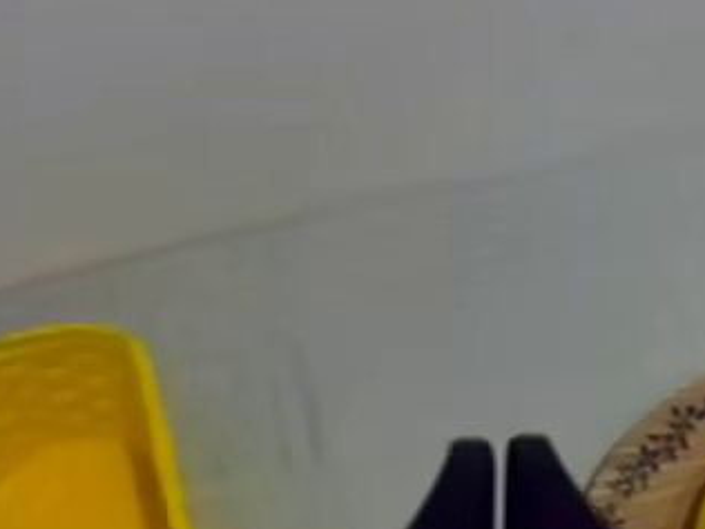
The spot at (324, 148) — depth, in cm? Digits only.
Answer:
67.0
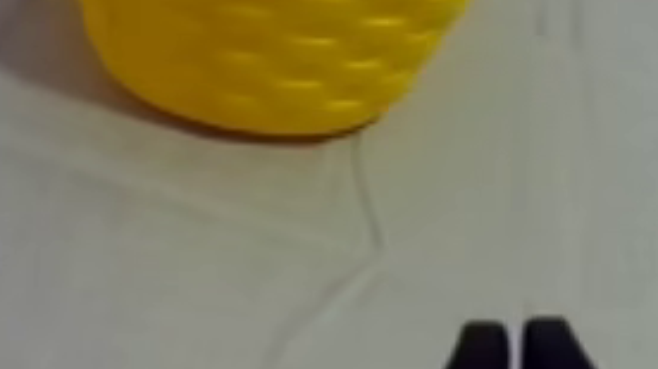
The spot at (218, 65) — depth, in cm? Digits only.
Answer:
37.4
